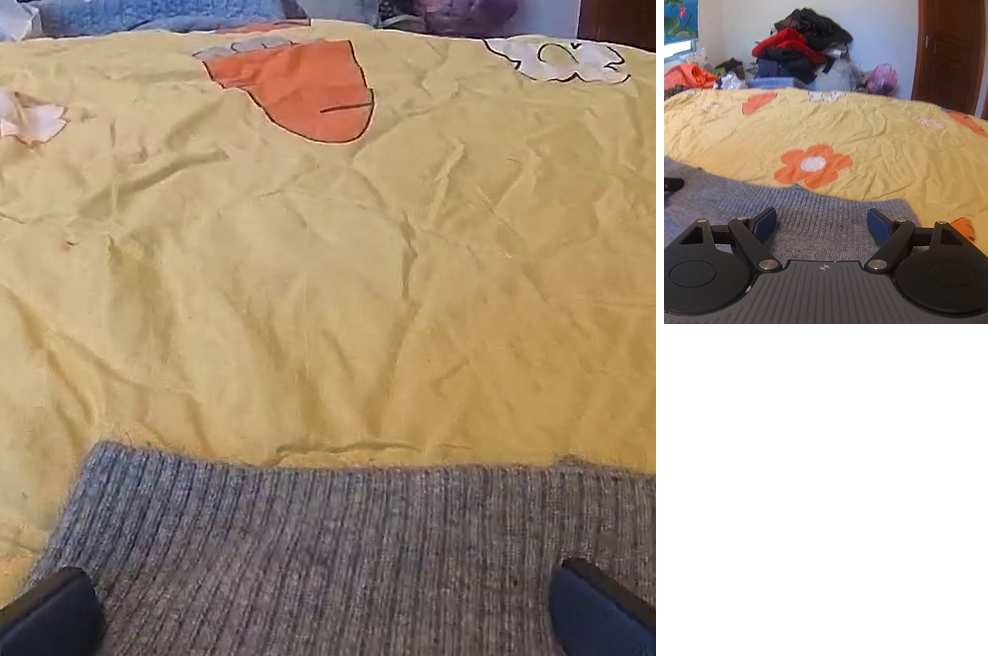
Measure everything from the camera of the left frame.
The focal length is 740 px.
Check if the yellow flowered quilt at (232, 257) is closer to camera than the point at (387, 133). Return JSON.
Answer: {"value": true}
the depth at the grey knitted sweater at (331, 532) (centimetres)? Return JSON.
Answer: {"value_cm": 15.1}
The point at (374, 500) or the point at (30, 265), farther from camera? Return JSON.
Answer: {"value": "point at (30, 265)"}
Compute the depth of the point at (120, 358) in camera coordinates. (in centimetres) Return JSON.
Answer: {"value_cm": 20.6}
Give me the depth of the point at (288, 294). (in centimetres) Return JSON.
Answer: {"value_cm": 23.6}
